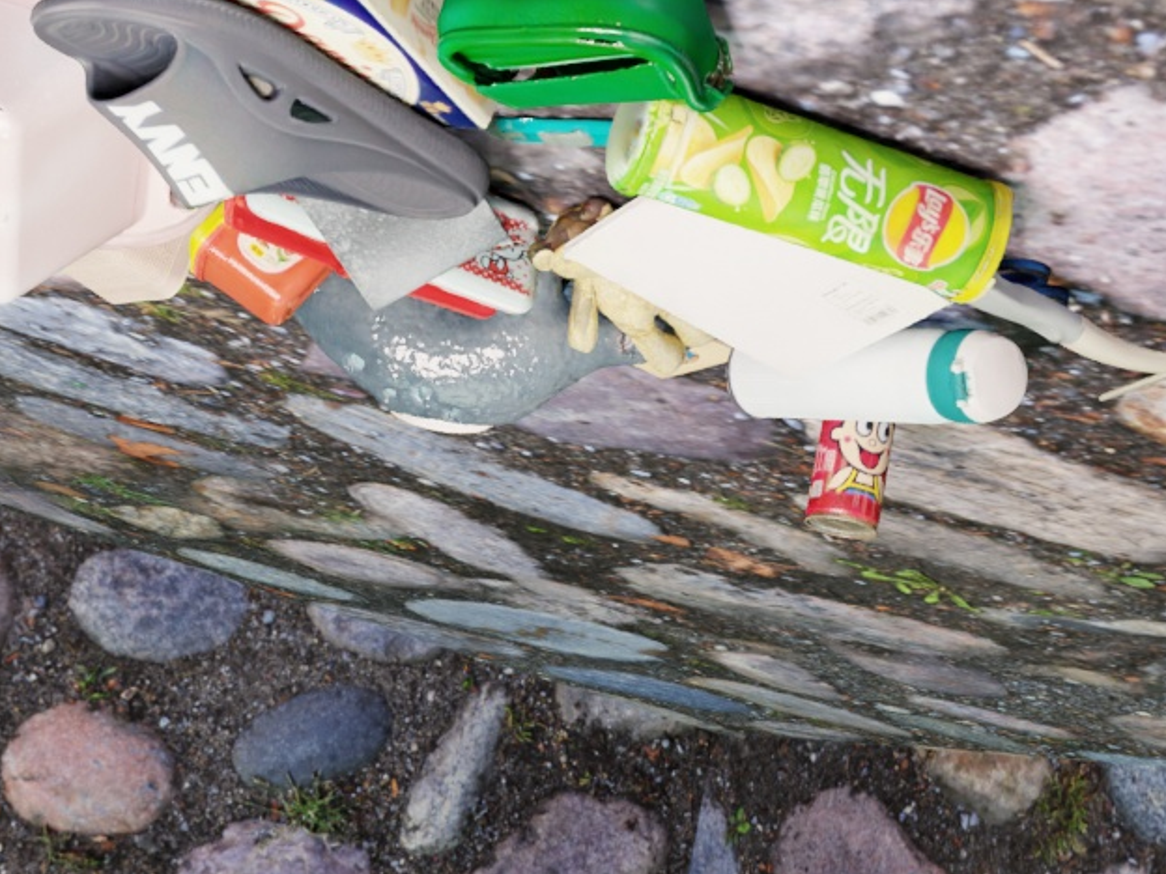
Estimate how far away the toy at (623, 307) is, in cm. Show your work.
Edges: (559, 214), (691, 373)
Physical size across the line of sight ≈ 13.7 cm
Size in pixels = √((691 − 559)² + (373 − 214)²) = 207 px
Focal length ≈ 1710 px
Distance from the camera = focal length × physical size / size in pixels = 1710 × 13.7 / 207 = 113.2 cm
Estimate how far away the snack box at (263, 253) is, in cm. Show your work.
Edges: (202, 221), (312, 292)
Physical size across the line of sight ≈ 8.8 cm
Size in pixels = √((312 − 202)² + (292 − 221)²) = 131 px
Distance from the camera = focal length × physical size / size in pixels = 1710 × 8.8 / 131 = 114.9 cm
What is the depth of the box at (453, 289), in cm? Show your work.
Edges: (227, 222), (535, 226)
Physical size across the line of sight ≈ 19.6 cm
Size in pixels = √((535 − 227)² + (226 − 222)²) = 308 px
Distance from the camera = focal length × physical size / size in pixels = 1710 × 19.6 / 308 = 108.8 cm
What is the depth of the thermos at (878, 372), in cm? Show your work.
Edges: (728, 374), (1027, 374)
Physical size across the line of sight ≈ 20.5 cm
Size in pixels = 1027 − 728 = 299 px
Distance from the camera = focal length × physical size / size in pixels = 1710 × 20.5 / 299 = 117.2 cm
